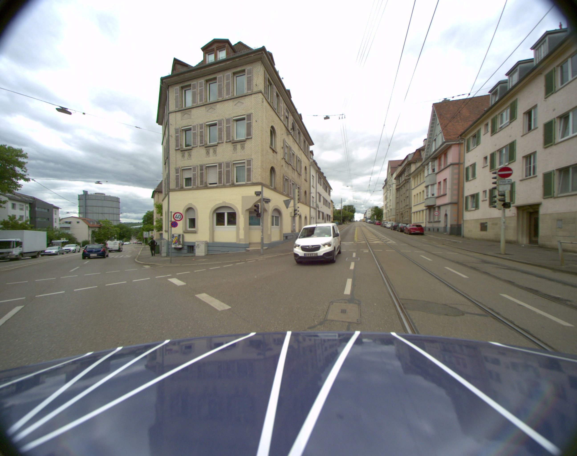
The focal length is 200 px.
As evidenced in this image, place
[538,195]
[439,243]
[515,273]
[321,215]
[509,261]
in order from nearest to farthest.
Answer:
[515,273] → [509,261] → [538,195] → [439,243] → [321,215]

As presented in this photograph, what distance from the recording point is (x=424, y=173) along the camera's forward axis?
33.8 meters

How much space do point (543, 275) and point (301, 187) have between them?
19.0 meters

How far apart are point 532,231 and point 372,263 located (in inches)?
498

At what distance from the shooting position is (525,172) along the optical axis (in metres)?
13.5

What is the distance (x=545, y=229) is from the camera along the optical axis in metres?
11.8

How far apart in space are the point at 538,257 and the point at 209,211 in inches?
759

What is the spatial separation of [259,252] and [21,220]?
61448 millimetres

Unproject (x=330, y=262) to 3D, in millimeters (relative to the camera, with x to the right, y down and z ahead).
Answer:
(1866, 1440, 9146)

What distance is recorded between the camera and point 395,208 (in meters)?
61.6

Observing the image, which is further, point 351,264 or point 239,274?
point 351,264

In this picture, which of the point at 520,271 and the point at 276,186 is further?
the point at 276,186

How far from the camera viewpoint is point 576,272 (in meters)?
7.22

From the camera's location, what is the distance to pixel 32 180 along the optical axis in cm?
1740

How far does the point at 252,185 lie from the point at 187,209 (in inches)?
230

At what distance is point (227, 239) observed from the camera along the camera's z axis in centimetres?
1458

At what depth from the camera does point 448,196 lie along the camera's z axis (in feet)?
80.6

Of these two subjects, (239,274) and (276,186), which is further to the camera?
(276,186)

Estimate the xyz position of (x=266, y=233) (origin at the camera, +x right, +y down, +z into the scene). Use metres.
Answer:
(-1.68, 0.23, 14.62)

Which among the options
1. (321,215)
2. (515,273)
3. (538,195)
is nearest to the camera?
(515,273)

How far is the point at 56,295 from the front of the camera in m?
6.31

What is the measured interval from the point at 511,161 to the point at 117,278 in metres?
24.8

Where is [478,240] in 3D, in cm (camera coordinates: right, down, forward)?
(1714, 93, 1836)
